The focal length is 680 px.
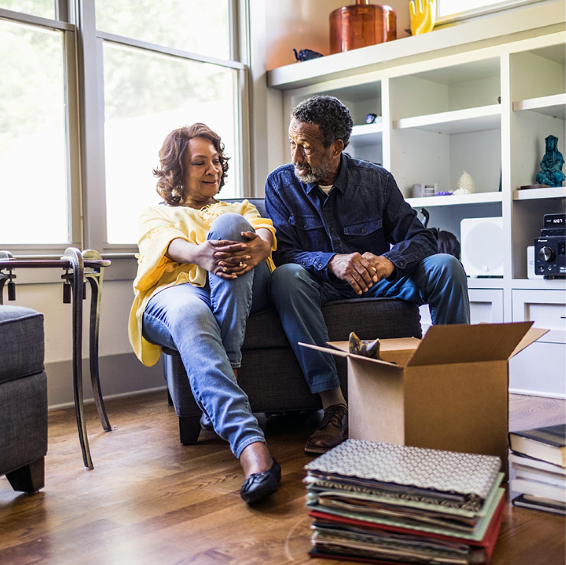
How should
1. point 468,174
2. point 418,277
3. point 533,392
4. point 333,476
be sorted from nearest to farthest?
point 333,476 → point 418,277 → point 533,392 → point 468,174

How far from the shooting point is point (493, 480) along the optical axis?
3.88 ft

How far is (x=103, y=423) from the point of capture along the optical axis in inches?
90.7

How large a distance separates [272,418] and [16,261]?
3.37 ft

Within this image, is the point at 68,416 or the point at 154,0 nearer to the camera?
the point at 68,416

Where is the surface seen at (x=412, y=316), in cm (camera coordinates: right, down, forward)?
(43, 11, 223)

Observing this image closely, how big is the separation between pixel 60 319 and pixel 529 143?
218 cm

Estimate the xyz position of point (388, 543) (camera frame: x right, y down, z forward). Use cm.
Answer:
(18, 45, 117)

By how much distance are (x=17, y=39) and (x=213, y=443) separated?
5.83 ft

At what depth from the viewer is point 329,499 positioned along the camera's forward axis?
47.4 inches

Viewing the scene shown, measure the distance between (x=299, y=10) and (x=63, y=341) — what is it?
230cm

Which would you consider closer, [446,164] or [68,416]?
[68,416]

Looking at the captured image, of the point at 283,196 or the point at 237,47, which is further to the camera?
the point at 237,47

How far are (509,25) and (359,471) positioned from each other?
2.35m

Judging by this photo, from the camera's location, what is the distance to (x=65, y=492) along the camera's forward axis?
5.39ft

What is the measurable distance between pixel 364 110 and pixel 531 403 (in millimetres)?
1925

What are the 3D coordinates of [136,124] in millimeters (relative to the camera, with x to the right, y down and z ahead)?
(-668, -725, 3119)

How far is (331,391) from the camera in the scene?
2.02 metres

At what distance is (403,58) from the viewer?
127 inches

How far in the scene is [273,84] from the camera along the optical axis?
3.64 metres

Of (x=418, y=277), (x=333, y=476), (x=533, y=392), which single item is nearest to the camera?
(x=333, y=476)

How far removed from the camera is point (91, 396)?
9.27 feet

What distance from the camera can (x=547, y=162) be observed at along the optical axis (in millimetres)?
3053
